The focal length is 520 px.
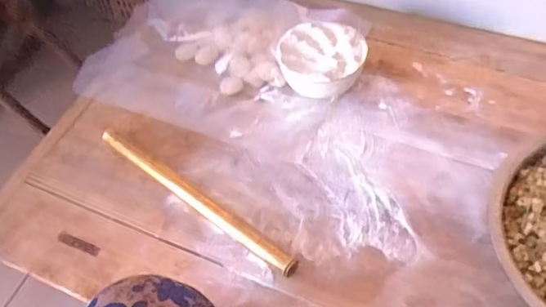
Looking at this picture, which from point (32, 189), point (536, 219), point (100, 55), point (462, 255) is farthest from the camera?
point (100, 55)

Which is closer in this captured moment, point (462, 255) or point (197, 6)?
point (462, 255)

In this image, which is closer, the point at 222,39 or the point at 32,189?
the point at 32,189

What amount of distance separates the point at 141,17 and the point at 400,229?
1.773 ft

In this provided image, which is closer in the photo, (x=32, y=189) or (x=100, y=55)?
(x=32, y=189)

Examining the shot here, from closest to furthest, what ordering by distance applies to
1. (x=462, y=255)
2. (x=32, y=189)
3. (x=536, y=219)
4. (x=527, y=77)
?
1. (x=536, y=219)
2. (x=462, y=255)
3. (x=32, y=189)
4. (x=527, y=77)

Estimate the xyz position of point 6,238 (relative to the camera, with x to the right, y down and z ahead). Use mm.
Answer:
(-322, 102, 631)

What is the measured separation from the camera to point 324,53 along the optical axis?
691mm

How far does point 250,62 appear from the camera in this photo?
746mm

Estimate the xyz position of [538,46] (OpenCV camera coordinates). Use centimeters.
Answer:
(37.4, -15.2, 73.8)

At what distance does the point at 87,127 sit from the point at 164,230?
8.16 inches

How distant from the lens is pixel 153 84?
2.471 feet

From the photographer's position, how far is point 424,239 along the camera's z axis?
1.938 feet

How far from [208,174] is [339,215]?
0.170 metres

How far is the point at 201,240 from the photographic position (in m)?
0.607

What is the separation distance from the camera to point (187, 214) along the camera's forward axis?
2.070 feet

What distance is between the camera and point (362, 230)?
60.3 centimetres

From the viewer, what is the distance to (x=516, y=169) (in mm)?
553

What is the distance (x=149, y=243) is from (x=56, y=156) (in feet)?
0.633

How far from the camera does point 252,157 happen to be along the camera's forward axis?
0.669m

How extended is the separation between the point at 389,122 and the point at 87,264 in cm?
41.3

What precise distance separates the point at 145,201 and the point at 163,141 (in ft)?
0.306

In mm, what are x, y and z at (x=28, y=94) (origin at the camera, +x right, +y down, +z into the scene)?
(-541, -131, 1157)
